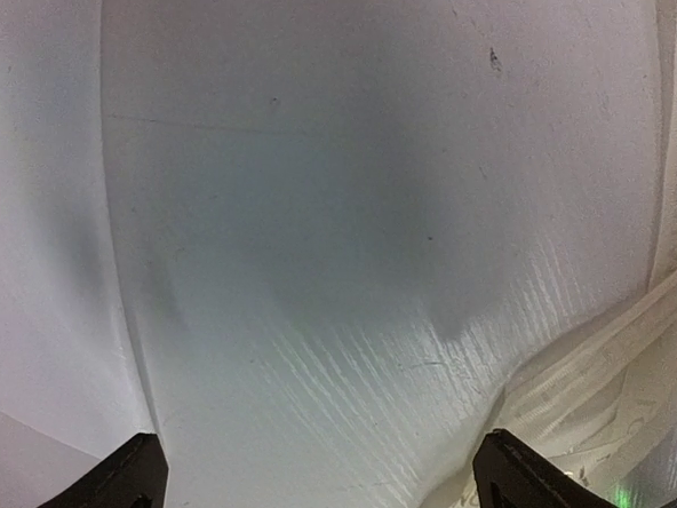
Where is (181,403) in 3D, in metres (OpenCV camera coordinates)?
(-0.062, 0.059, 0.140)

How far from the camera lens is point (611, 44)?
0.266 feet

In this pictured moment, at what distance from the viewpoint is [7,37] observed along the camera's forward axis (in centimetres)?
9.1

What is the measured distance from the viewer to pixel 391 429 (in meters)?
0.14

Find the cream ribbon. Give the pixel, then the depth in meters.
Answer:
[603, 380], 0.115 meters

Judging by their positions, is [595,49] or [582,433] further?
[582,433]

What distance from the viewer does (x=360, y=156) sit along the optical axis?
0.10 metres

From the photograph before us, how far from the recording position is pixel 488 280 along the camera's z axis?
110mm

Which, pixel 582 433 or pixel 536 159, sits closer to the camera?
pixel 536 159

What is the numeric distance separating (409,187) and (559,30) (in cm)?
6.2

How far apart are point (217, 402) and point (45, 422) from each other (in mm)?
125

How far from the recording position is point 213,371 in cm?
13.2

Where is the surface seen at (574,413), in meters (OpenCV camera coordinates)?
(0.092, 0.061, 0.126)

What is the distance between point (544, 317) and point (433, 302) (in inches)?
1.50

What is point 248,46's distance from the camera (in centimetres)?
9.2

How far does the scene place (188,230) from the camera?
11.2 centimetres

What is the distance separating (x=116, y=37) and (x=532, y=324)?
15.5 centimetres

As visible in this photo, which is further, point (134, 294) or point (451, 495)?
point (451, 495)
